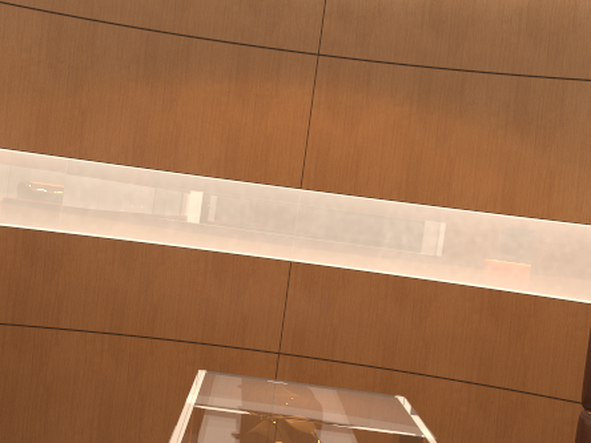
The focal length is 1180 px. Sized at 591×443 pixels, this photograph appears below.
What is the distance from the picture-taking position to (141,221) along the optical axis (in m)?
6.42

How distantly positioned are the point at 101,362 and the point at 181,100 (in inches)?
58.9

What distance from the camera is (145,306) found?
644 centimetres

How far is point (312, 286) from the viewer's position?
6528 millimetres

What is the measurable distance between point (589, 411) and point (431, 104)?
1.97m

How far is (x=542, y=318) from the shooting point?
20.5 feet

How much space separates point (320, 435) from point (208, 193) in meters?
3.97

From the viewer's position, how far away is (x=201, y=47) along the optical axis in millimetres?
6461

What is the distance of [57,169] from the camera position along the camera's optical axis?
6258 millimetres

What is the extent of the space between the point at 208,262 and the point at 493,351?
161 centimetres

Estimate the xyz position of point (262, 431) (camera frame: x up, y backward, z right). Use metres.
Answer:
(-0.46, -2.57, -0.07)

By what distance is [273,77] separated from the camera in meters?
6.52

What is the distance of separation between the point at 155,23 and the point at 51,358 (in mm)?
1897

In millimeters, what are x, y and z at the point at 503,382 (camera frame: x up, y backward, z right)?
(-857, -6308, 1105)

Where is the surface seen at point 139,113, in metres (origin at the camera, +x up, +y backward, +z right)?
(0.58, -6.39, -0.85)

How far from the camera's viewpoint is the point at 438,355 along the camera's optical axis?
642cm

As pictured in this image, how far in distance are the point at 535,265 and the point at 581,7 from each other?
137 cm

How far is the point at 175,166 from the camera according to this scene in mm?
6451
